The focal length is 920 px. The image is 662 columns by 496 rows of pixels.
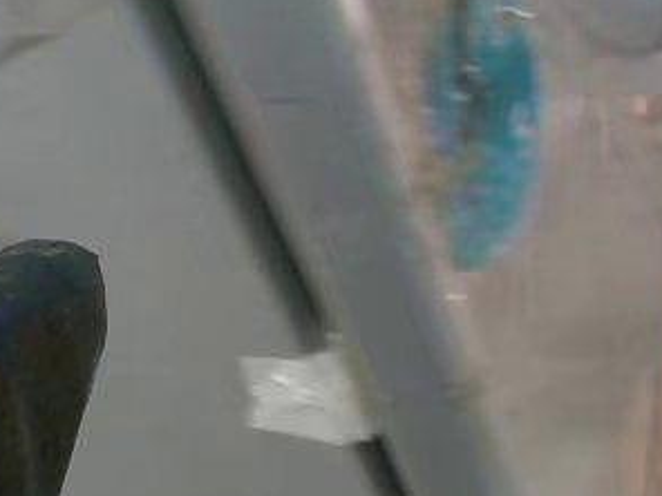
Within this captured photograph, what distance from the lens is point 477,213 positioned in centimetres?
23.5

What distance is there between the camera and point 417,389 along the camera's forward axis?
0.765 feet

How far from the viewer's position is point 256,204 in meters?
0.205

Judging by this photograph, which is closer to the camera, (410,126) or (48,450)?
(48,450)

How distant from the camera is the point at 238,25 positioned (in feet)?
0.567

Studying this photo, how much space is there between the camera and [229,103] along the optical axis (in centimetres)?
18.4

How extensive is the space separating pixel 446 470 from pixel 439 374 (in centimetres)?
3.5

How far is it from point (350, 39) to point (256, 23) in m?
0.021

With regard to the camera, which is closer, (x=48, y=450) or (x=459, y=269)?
(x=48, y=450)

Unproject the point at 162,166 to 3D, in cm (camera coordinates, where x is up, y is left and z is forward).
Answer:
(1.8, 3.8, 20.3)

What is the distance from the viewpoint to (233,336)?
0.238 meters

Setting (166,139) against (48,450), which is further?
(166,139)

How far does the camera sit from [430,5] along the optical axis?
211 mm

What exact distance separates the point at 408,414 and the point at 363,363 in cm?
2.1

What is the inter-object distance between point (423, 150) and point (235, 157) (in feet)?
0.141

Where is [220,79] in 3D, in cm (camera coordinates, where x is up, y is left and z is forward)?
(3.4, 2.2, 18.0)

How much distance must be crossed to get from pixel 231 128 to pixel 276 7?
0.028 m

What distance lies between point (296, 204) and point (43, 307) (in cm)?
11.8

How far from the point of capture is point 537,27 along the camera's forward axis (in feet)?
0.901

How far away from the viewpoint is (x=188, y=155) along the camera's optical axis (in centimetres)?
19.8

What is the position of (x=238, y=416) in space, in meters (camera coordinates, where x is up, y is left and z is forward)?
(-0.049, 0.027, 0.266)
